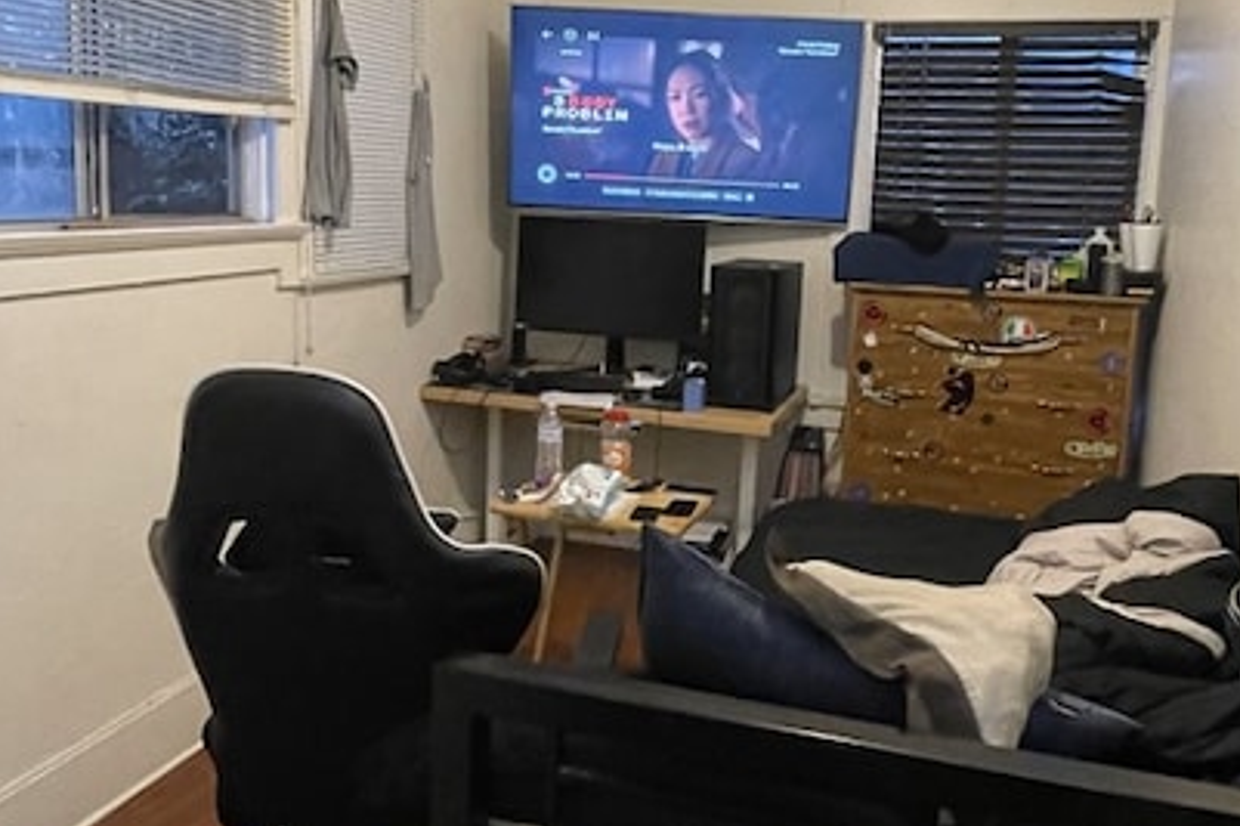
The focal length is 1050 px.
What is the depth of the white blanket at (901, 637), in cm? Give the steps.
Edge pixels: (774, 585), (1055, 619)
True size ≈ 31.1 cm
Size in the image = sqrt((1055 - 774)^2 + (619 - 585)^2) = 283 px
Distance = focal length * true size / size in the image = 1050 * 31.1 / 283 = 115.4 cm
